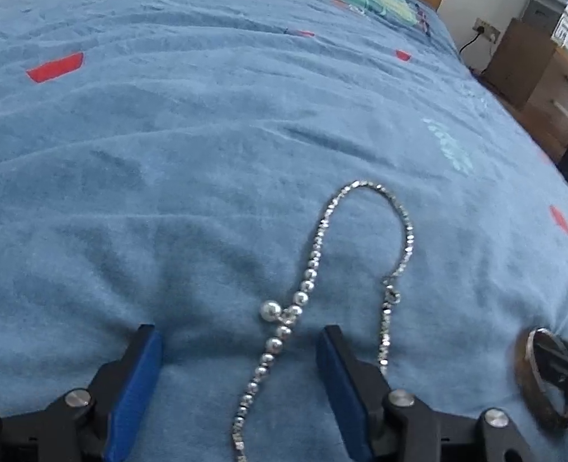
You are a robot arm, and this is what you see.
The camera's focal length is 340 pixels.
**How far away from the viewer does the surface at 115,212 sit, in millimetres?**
Depth: 126 mm.

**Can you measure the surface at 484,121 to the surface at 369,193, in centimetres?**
~41.4 cm

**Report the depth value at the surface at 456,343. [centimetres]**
Depth: 14.1 cm.

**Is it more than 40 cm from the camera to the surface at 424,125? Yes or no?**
No.

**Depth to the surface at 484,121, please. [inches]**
It's about 18.1 in away.

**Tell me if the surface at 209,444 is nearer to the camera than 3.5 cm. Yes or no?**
No.

